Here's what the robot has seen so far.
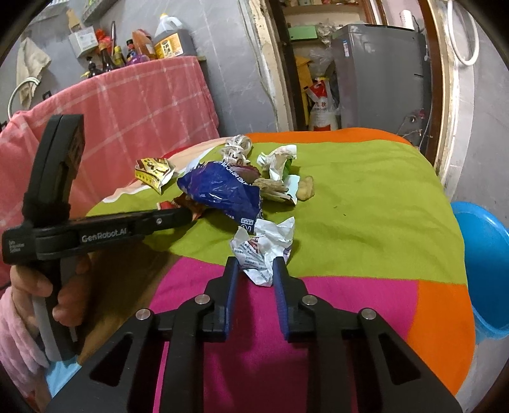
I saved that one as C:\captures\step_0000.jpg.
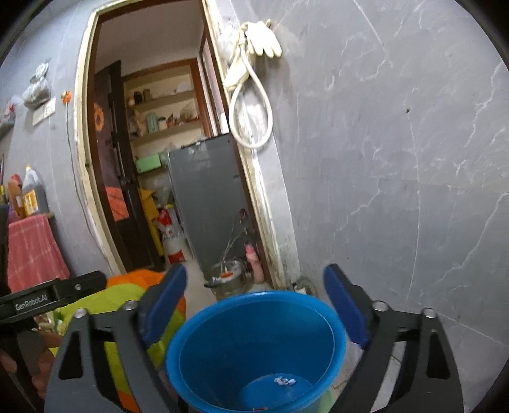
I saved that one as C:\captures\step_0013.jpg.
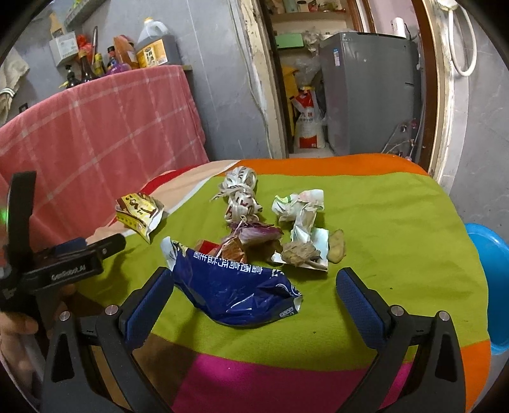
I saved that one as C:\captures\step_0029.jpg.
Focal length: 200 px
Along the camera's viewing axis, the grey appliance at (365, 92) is 725 millimeters out.
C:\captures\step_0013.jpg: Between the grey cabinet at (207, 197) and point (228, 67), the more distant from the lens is the grey cabinet at (207, 197).
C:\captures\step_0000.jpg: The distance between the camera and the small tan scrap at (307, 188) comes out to 186 millimeters.
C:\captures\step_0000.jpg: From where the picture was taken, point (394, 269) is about 90 millimeters away.
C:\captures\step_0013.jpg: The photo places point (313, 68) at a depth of 434 millimeters.
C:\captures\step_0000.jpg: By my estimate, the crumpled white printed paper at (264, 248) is 128 millimeters from the camera.
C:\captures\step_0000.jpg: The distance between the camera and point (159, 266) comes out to 146 millimeters.
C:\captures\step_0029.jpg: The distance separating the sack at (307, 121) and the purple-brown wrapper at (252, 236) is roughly 1479 millimeters.
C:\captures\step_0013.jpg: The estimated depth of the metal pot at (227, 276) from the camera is 998 millimeters.
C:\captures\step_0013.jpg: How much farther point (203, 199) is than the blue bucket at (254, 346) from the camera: 764 millimeters.
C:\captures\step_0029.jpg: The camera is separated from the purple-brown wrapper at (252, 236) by 141 millimeters.
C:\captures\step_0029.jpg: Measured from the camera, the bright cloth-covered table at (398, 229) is 138 millimeters away.
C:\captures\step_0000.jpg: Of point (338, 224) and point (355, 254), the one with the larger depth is point (338, 224).
